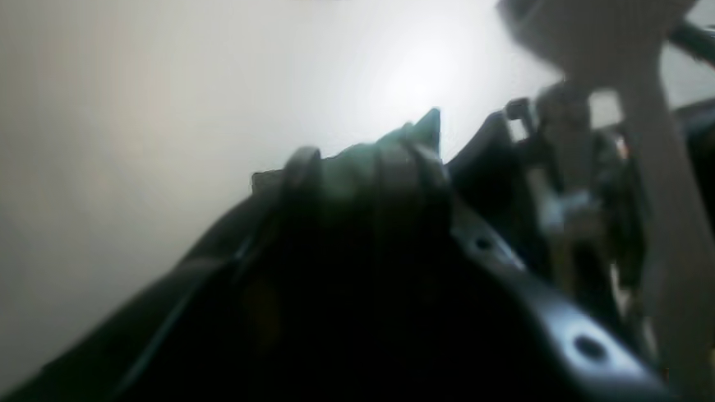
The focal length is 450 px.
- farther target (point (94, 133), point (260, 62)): point (260, 62)
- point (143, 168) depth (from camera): 28.0 cm
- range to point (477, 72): 44.0 cm
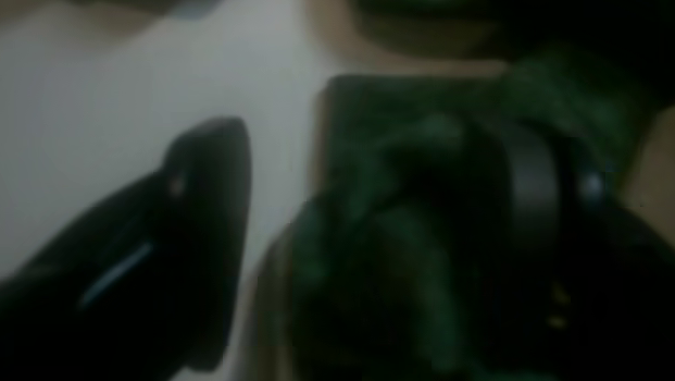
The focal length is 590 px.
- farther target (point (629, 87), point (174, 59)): point (174, 59)
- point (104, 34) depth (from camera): 15.5 cm
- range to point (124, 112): 15.4 cm
